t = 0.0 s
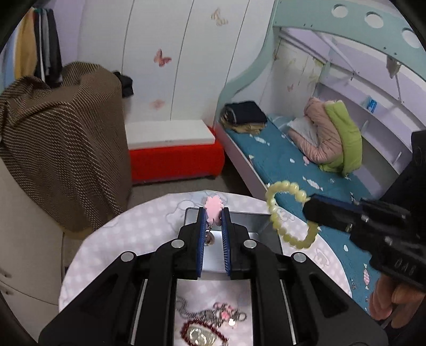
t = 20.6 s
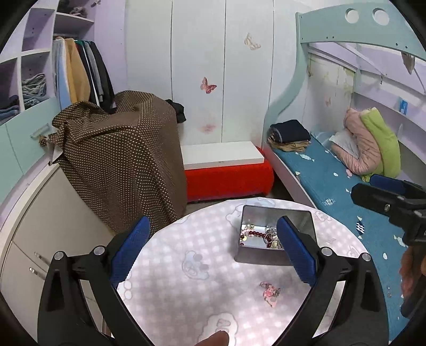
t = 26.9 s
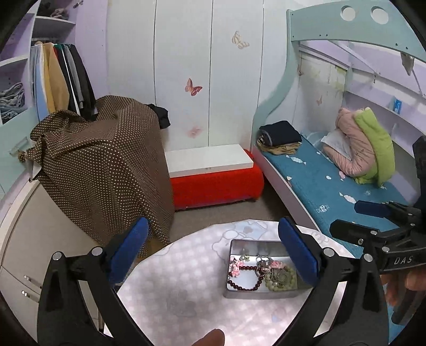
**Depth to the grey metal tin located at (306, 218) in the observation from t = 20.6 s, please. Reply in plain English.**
Approximately 288 mm.

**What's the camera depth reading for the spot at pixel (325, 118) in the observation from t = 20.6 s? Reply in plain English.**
Roughly 1347 mm.

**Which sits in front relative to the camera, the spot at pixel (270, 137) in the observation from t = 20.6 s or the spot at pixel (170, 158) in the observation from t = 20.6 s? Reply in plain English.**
The spot at pixel (170, 158) in the observation from t = 20.6 s, I think.

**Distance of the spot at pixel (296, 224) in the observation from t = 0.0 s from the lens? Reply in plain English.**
About 325 mm.

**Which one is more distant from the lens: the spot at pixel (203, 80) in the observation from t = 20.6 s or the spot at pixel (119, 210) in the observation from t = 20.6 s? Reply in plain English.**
The spot at pixel (203, 80) in the observation from t = 20.6 s is more distant.

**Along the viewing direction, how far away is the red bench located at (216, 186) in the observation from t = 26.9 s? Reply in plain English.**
The red bench located at (216, 186) in the observation from t = 26.9 s sits about 1147 mm away.

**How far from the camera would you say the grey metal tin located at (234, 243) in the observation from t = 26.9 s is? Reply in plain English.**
The camera is 262 mm from the grey metal tin located at (234, 243) in the observation from t = 26.9 s.

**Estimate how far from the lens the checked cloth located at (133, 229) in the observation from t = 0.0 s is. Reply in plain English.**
Depth: 250 mm.

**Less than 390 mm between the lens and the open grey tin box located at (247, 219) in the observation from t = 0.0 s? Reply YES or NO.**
YES

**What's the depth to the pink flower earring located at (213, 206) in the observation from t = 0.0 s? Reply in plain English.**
Looks like 133 mm.

